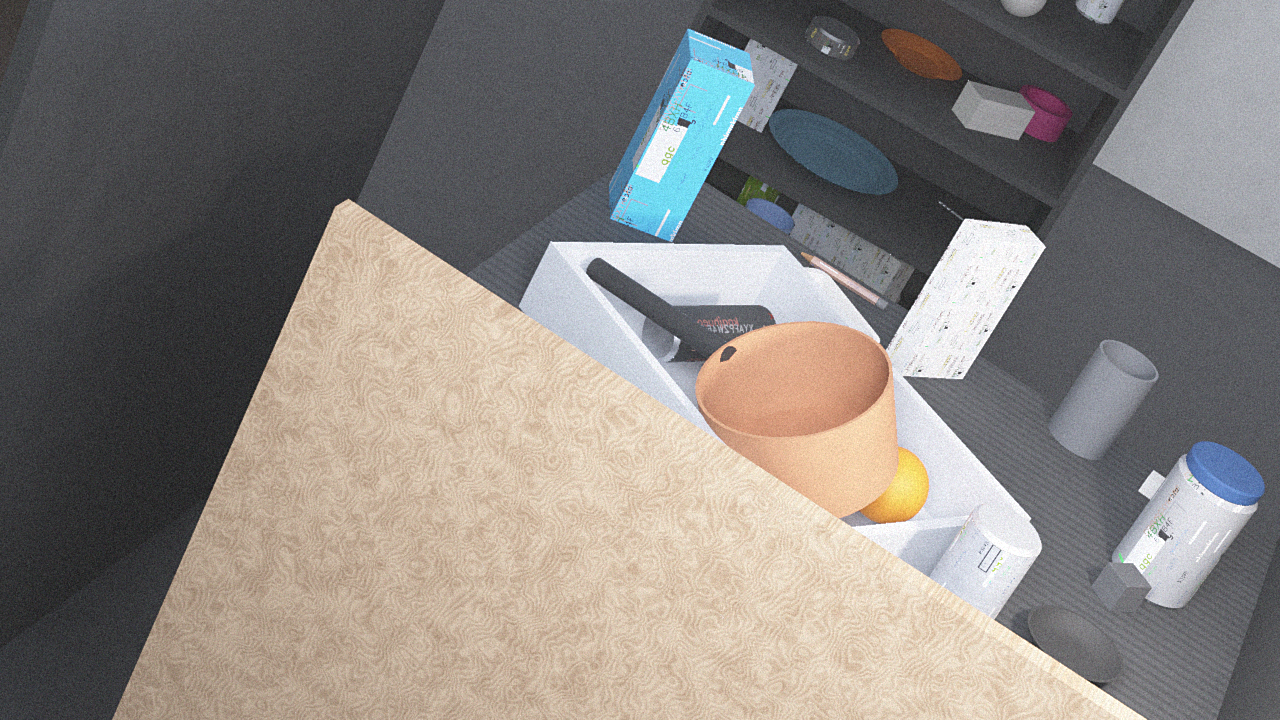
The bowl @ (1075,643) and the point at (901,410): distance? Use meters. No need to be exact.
0.3 m

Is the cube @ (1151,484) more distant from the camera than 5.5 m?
No

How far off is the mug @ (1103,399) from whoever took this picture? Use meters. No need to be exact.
2.4 m

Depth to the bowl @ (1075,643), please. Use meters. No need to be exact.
2.1 m

